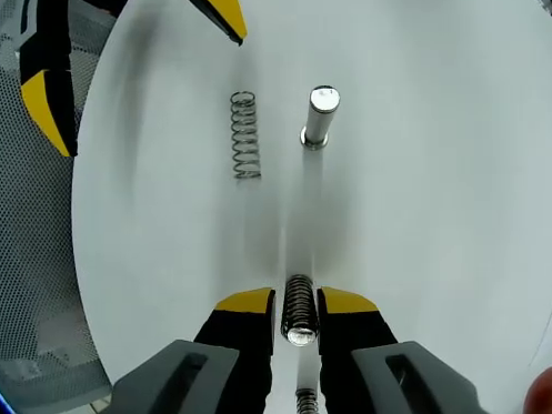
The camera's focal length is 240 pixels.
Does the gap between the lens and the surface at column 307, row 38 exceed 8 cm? Yes
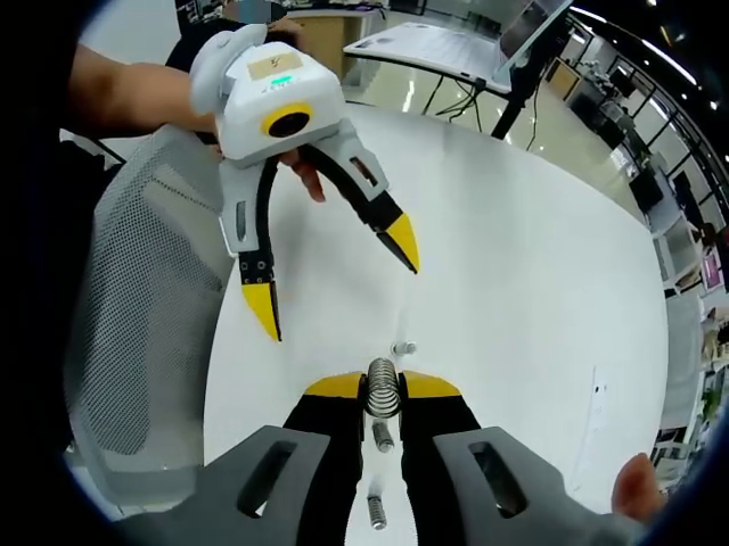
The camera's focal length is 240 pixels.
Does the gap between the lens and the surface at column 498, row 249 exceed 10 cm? Yes
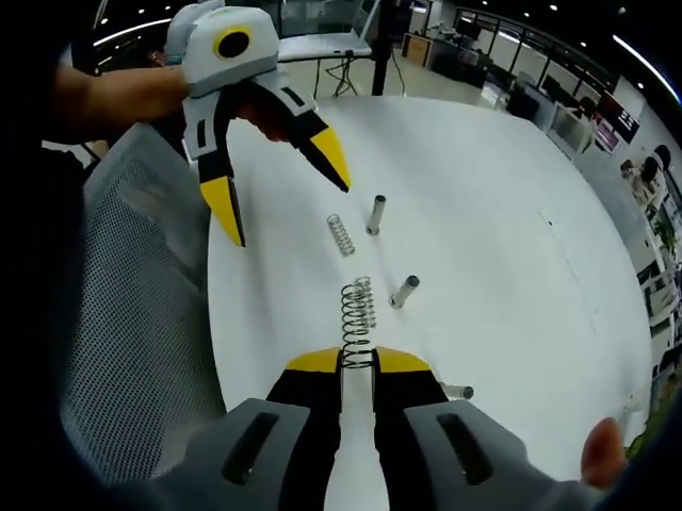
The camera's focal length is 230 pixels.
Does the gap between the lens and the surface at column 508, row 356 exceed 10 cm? Yes
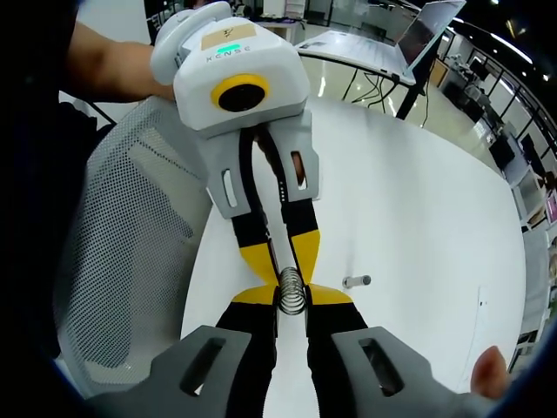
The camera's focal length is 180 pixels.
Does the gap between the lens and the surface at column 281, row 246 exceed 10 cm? Yes
